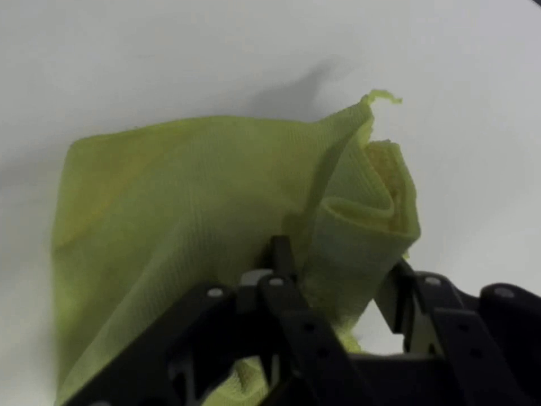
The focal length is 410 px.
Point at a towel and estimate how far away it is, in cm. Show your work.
Position in the image: (182, 189)
Edge pixels: (53, 274), (415, 208)
Span in pixels = √((415 − 53)² + (274 − 208)²) = 368 px
True span ≈ 15.7 cm
Distance from the camera = focal length × true span ÷ span in pixels = 410 × 15.7 ÷ 368 = 17.5 cm
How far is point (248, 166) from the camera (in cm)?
17.4
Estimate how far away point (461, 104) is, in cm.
27.1
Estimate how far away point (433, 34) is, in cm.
25.6
